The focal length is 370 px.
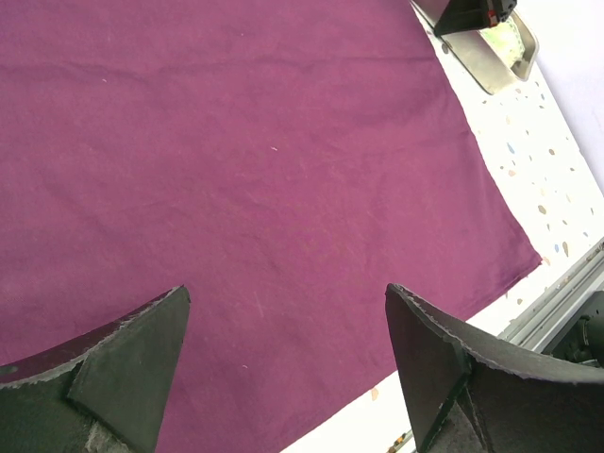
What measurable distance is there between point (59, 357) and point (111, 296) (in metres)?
0.159

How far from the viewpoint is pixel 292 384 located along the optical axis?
0.265 metres

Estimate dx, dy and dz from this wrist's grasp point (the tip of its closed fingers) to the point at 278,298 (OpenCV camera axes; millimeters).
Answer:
(-14, 28, 131)

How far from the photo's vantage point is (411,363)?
0.114 metres

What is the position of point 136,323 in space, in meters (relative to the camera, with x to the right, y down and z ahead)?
(-0.048, 0.026, 0.102)

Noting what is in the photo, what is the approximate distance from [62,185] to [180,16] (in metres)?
0.178

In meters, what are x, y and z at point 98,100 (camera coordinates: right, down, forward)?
(-0.146, -0.090, 0.254)

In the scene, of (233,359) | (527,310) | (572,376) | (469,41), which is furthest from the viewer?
(469,41)

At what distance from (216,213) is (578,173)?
649 millimetres

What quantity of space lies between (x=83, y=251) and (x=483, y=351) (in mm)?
228

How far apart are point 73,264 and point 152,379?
0.478 ft

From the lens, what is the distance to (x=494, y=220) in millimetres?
448

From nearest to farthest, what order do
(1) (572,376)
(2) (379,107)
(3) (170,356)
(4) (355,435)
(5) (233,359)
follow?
1. (1) (572,376)
2. (3) (170,356)
3. (5) (233,359)
4. (4) (355,435)
5. (2) (379,107)

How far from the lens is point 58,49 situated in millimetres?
250

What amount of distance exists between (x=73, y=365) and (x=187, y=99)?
10.02 inches

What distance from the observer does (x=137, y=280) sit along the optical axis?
0.767 ft

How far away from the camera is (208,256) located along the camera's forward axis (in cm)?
26.1

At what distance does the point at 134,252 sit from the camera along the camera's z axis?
238 mm

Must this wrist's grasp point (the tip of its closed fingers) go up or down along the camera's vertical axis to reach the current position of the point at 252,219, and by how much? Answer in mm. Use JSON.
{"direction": "up", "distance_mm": 32}

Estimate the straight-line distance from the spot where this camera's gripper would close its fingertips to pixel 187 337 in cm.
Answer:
12.4

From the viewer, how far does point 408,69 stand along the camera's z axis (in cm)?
45.2

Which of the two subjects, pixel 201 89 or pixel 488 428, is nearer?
pixel 488 428

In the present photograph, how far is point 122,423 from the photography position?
0.091 metres

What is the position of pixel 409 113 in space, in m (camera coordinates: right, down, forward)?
(0.118, -0.135, 0.427)

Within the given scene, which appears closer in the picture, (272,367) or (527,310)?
(272,367)

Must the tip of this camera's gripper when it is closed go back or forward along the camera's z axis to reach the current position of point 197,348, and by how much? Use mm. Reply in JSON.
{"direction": "forward", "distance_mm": 92}
